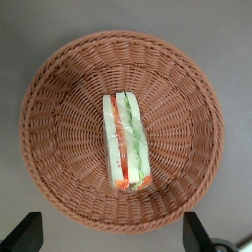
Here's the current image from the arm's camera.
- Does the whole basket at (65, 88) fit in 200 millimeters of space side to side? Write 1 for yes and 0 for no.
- 0
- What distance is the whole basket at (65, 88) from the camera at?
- 370 millimeters.
